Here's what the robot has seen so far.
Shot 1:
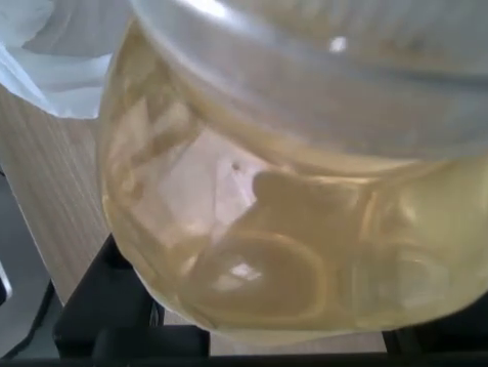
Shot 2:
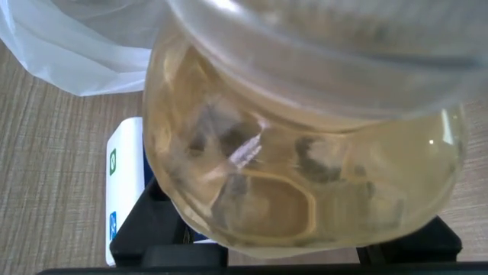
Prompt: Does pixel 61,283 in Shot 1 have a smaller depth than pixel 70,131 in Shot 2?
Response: nope

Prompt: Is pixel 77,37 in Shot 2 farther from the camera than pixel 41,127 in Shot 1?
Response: nope

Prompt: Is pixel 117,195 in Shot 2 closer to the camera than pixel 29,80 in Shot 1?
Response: yep

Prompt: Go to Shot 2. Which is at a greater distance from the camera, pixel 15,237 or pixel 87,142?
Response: pixel 87,142

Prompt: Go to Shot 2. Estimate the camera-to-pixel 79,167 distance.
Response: 18.2 centimeters

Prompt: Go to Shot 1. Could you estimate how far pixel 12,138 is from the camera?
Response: 30.6 centimeters

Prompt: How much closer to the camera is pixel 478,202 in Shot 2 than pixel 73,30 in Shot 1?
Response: 8.4 centimeters

